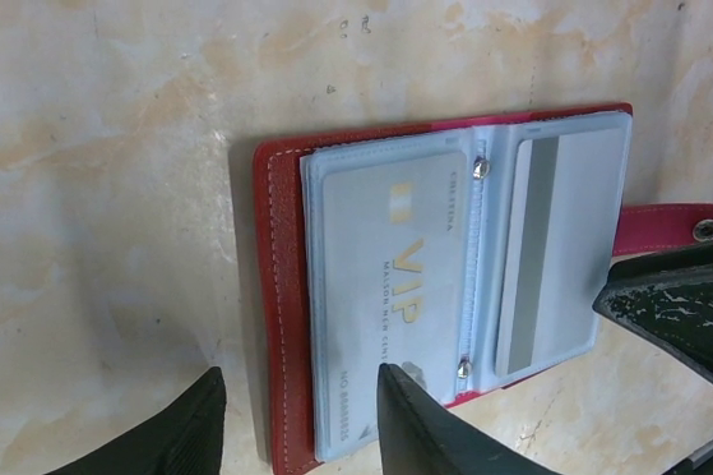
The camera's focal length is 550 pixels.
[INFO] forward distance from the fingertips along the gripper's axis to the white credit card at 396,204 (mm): 39
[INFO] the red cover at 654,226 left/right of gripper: right
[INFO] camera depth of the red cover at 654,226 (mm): 232
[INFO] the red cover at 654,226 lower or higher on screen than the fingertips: higher
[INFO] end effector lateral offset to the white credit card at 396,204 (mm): right 25
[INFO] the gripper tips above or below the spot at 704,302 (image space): below
